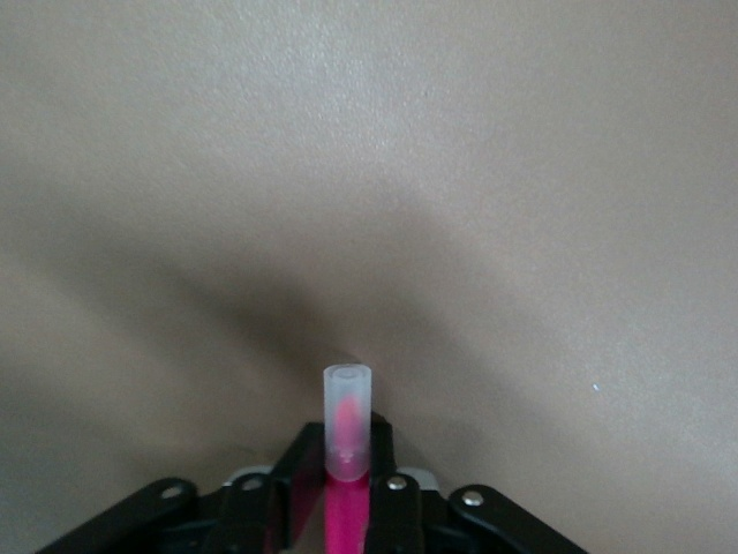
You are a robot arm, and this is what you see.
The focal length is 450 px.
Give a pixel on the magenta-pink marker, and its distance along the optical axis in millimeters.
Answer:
column 346, row 509, 142 millimeters
